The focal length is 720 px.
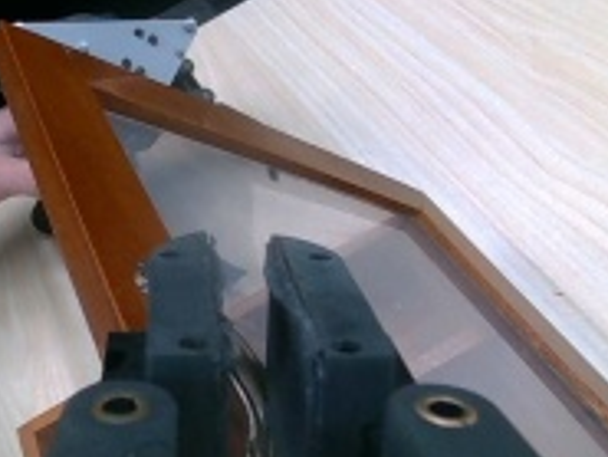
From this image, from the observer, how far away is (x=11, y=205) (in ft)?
1.51

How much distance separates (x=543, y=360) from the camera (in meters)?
0.29

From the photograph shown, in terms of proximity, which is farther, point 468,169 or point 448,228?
point 468,169

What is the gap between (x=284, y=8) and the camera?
0.52 m

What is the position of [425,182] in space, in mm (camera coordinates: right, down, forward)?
(62, -24, 395)

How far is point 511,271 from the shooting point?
0.35 meters

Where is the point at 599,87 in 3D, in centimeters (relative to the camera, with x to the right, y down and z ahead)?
(15.2, -7.4, 41.1)

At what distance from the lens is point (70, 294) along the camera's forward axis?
15.80 inches

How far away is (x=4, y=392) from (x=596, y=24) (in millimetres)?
390

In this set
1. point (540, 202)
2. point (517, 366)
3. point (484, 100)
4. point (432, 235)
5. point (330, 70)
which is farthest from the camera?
point (330, 70)

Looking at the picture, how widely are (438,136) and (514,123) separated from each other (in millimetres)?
38

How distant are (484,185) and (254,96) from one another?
16.3 cm

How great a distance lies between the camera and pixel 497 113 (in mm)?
415

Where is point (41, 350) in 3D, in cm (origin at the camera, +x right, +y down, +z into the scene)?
(-14.7, 6.8, 38.1)

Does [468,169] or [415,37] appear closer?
[468,169]

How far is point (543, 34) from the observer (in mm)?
445

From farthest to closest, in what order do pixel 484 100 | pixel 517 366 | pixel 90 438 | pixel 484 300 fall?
pixel 484 100 > pixel 484 300 > pixel 517 366 > pixel 90 438

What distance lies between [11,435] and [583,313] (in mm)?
280

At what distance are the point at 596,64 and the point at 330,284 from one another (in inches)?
14.68

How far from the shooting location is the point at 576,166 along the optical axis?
0.38 m

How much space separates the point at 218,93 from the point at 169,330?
0.41 m

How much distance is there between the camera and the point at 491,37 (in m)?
0.46

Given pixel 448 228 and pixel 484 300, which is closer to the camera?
pixel 484 300
